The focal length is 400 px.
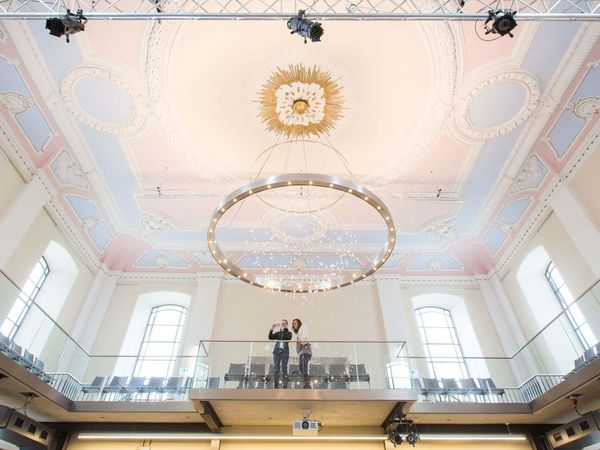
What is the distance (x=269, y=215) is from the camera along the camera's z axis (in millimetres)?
12109

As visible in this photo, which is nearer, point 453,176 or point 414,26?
point 414,26

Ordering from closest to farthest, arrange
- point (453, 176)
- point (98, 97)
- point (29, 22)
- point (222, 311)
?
1. point (29, 22)
2. point (98, 97)
3. point (453, 176)
4. point (222, 311)

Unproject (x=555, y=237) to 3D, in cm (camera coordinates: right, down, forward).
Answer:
(656, 32, 1023)

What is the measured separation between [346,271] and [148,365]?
6.98m

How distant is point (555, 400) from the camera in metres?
8.35

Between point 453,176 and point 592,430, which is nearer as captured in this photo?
point 592,430

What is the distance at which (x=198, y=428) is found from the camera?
32.7 feet

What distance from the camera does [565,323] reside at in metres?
9.35

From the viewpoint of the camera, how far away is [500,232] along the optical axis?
39.0 feet

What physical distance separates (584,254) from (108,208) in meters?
12.2

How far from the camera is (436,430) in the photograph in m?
9.90

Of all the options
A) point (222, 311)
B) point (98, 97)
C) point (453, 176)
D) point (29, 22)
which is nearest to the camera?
point (29, 22)

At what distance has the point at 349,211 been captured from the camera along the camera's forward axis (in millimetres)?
12031

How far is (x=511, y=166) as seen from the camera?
1018 centimetres

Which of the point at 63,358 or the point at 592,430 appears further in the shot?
the point at 63,358

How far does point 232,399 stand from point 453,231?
813cm

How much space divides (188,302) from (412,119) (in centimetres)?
912

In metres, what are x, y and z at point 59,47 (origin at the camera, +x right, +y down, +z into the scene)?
(-4.79, -3.53, 7.92)

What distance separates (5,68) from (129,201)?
4.41 metres

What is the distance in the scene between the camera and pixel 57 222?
10703 mm

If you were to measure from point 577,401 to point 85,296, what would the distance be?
512 inches

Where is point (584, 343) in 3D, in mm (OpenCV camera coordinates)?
(6700, 2791, 9375)
